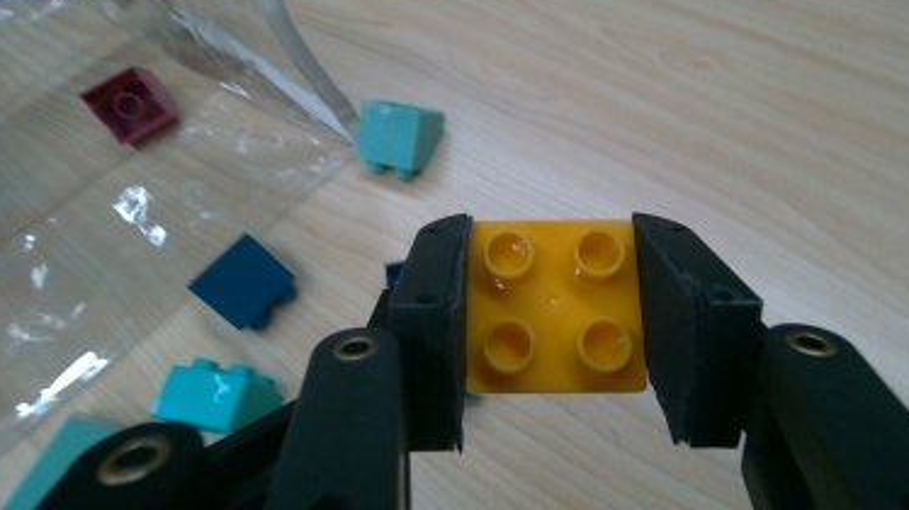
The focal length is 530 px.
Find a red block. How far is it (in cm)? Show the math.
Pixel: (132, 103)
Edge pixels: (102, 123), (163, 88)
Size in pixels = √((163 - 102)² + (123 - 88)²) = 70 px
True size ≈ 3.6 cm
Depth = focal length × true size / size in pixels = 530 × 3.6 / 70 = 27.3 cm
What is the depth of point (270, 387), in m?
0.212
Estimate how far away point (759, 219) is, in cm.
24.1
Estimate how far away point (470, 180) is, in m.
0.266
